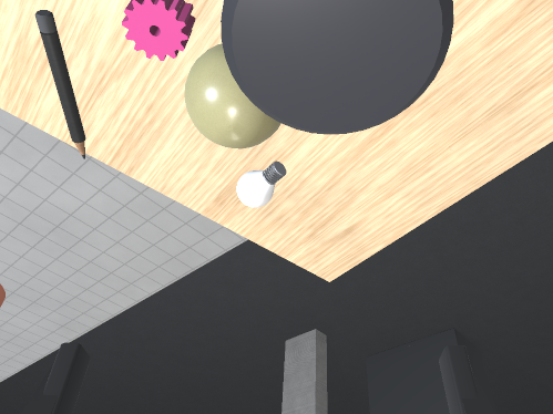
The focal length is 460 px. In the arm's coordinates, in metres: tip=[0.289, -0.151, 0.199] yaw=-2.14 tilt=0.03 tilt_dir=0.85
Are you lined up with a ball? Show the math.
Ball: at (224, 104)
Going straight down, the gripper lands at: (291, 26)
Offset right in the picture ≈ -0.032 m
Offset up in the picture ≈ -0.015 m
Picture right, in the arm's axes = (cos(yaw), sin(yaw)) = (cos(-2.14), sin(-2.14)) = (-0.539, -0.842)
Picture up, in the arm's axes = (-sin(yaw), cos(yaw)) = (0.842, -0.539)
Move = offset right × picture right + offset up × picture up = -0.032 × (-0.539, -0.842) + (-0.015) × (0.842, -0.539) = (0.005, 0.035) m
New position = tip + move = (0.289, -0.151) + (0.005, 0.035) = (0.294, -0.116) m
Length of the move = √(0.005² + 0.035²) = 0.035 m
Lined up (within 0.02 m)? 0.035 ≥ 0.02, so no
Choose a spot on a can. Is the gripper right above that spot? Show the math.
Can: at (336, 35)
Going straight down, the gripper lands at: (291, 26)
Offset right in the picture ≈ 0.019 m
Offset up in the picture ≈ 0.047 m
Picture right, in the arm's axes = (cos(yaw), sin(yaw)) = (cos(-2.14), sin(-2.14)) = (-0.539, -0.842)
Picture up, in the arm's axes = (-sin(yaw), cos(yaw)) = (0.842, -0.539)
Move = offset right × picture right + offset up × picture up = 0.019 × (-0.539, -0.842) + 0.047 × (0.842, -0.539) = (0.029, -0.041) m
New position = tip + move = (0.289, -0.151) + (0.029, -0.041) = (0.318, -0.192) m
Length of the move = √(0.029² + (-0.041)²) = 0.050 m
Lined up (within 0.02 m)? 0.050 ≥ 0.02, so no
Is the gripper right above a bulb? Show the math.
Bulb: at (259, 185)
Going straight down, the gripper lands at: (291, 26)
Offset right in the picture ≈ -0.022 m
Offset up in the picture ≈ -0.101 m
Picture right, in the arm's axes = (cos(yaw), sin(yaw)) = (cos(-2.14), sin(-2.14)) = (-0.539, -0.842)
Picture up, in the arm's axes = (-sin(yaw), cos(yaw)) = (0.842, -0.539)
Move = offset right × picture right + offset up × picture up = -0.022 × (-0.539, -0.842) + (-0.101) × (0.842, -0.539) = (-0.073, 0.073) m
New position = tip + move = (0.289, -0.151) + (-0.073, 0.073) = (0.216, -0.078) m
Length of the move = √((-0.073)² + 0.073²) = 0.103 m
Lined up (within 0.02 m)? 0.103 ≥ 0.02, so no
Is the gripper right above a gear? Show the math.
Gear: at (159, 20)
Going straight down, the gripper lands at: (291, 26)
Offset right in the picture ≈ -0.066 m
Offset up in the picture ≈ 0.012 m
Picture right, in the arm's axes = (cos(yaw), sin(yaw)) = (cos(-2.14), sin(-2.14)) = (-0.539, -0.842)
Picture up, in the arm's axes = (-sin(yaw), cos(yaw)) = (0.842, -0.539)
Move = offset right × picture right + offset up × picture up = -0.066 × (-0.539, -0.842) + 0.012 × (0.842, -0.539) = (0.046, 0.049) m
New position = tip + move = (0.289, -0.151) + (0.046, 0.049) = (0.335, -0.102) m
Length of the move = √(0.046² + 0.049²) = 0.067 m
Lined up (within 0.02 m)? 0.067 ≥ 0.02, so no
